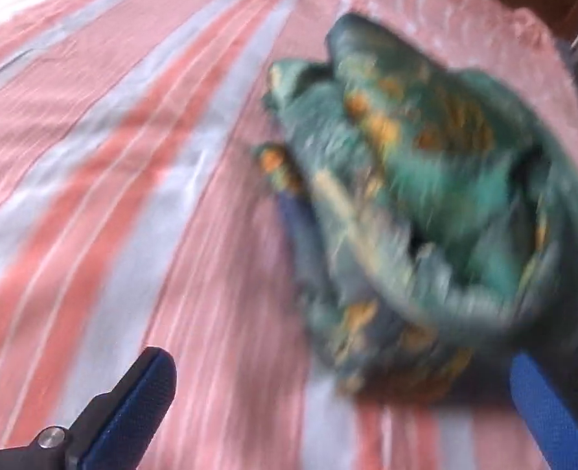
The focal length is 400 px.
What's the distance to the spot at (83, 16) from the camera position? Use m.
Roughly 0.302 m

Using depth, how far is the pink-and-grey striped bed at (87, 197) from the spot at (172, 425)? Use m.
Roughly 0.126 m

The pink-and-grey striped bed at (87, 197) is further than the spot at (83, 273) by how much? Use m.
Roughly 0.027 m

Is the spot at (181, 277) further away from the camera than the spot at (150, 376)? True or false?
True

